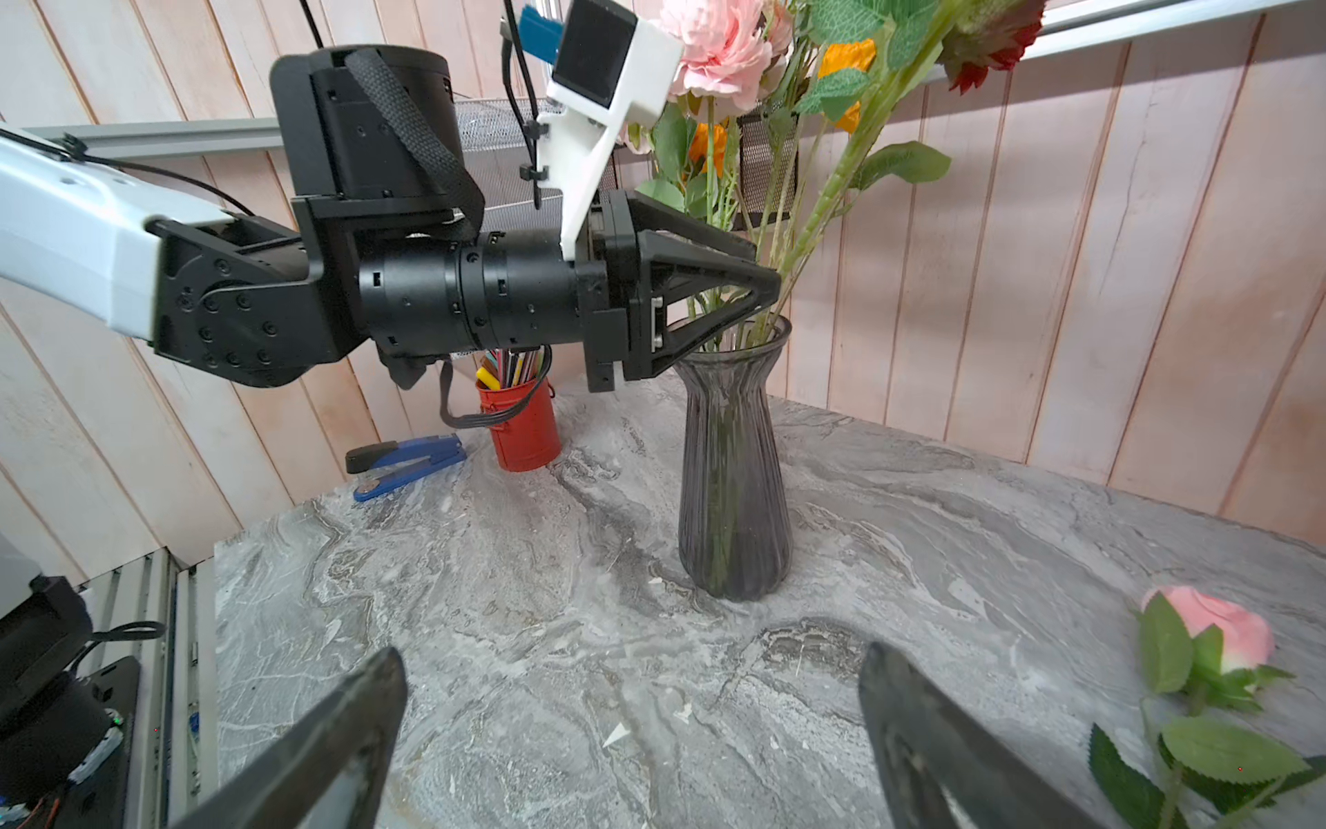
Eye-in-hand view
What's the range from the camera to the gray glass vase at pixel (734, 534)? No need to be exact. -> 38 cm.
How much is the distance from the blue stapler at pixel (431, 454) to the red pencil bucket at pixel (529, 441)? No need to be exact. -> 16 cm.
